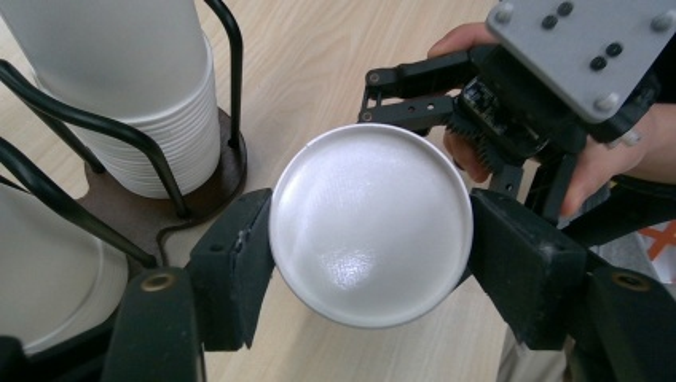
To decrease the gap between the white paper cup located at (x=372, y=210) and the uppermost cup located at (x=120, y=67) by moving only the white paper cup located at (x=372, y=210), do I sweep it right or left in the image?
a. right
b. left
b
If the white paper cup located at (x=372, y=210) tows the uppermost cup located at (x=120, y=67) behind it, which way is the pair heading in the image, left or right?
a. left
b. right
b
